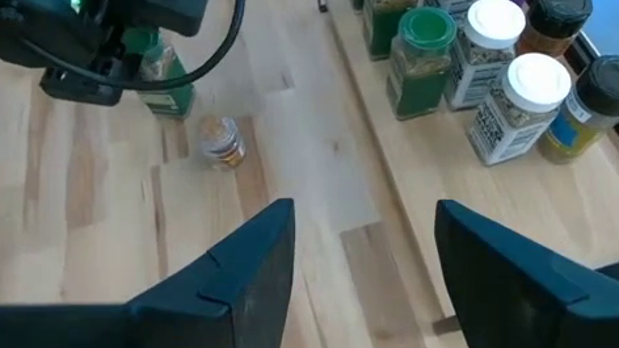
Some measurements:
Hand placement for shoving the green-capped spice jar at column 420, row 58 away from the gripper: left or right side of it, from the camera's view?
1) right 2) left
Answer:
2)
From the viewpoint of someone facing the lens, which side is the green-capped spice jar at column 420, row 58 on when compared to the white-capped jar at column 519, row 108, left or right?
1) right 2) left
Answer:
1)
Measuring the gap starting at the green cap at column 426, row 24 and ending at the gripper, which direction would the ruler point, from the camera's view, left or right?
1) left 2) right
Answer:
1)
If you read the photo like a line of Hebrew text, does the green cap at column 426, row 24 come before or after the middle?
1) after 2) before
Answer:
2)
